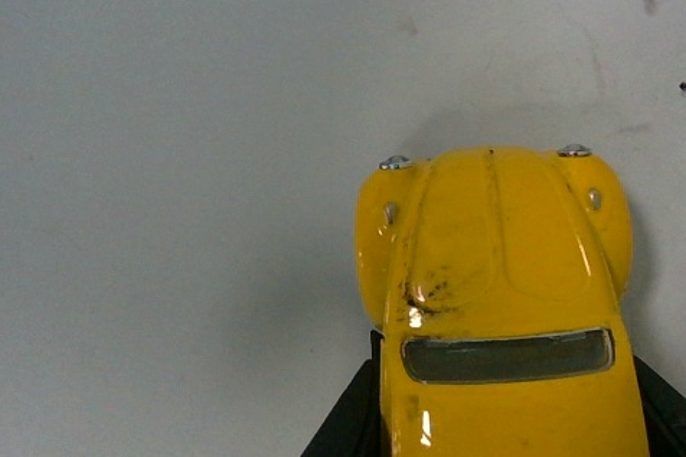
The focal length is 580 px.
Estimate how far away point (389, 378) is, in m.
0.081
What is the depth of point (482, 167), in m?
0.094
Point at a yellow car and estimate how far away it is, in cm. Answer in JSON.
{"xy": [495, 248], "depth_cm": 8.8}
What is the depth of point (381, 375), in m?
0.084
